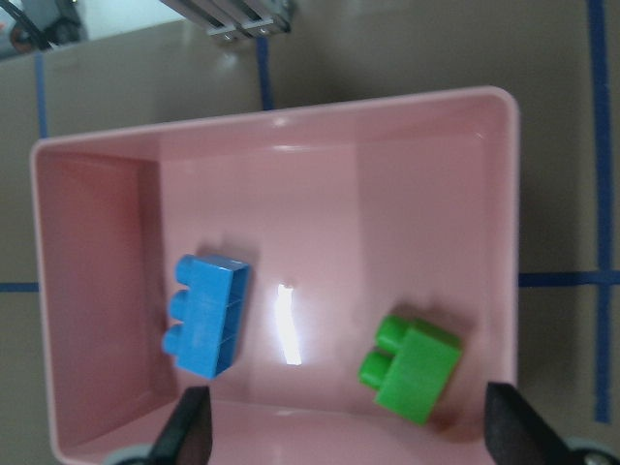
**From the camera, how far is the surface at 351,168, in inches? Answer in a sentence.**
The surface at 351,168 lies at roughly 13.9 in from the camera.

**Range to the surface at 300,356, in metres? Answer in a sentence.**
The surface at 300,356 appears at a camera distance of 0.382 m.

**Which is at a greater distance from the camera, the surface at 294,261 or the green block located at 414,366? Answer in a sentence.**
When the surface at 294,261 and the green block located at 414,366 are compared by camera distance, the farther is the surface at 294,261.

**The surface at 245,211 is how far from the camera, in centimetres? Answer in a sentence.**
Looking through the camera, the surface at 245,211 is about 38.5 cm away.

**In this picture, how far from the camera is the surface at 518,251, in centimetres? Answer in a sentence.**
From where the picture was taken, the surface at 518,251 is about 32.3 cm away.

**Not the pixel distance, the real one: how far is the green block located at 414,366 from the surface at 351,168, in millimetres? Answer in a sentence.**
A string stretched from the green block located at 414,366 to the surface at 351,168 would measure 155 mm.

